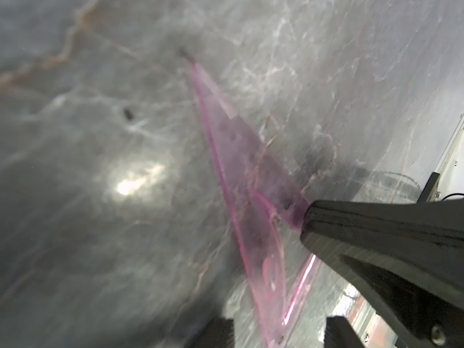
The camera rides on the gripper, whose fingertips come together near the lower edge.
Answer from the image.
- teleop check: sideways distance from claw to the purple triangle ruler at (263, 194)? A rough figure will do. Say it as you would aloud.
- Left: three millimetres
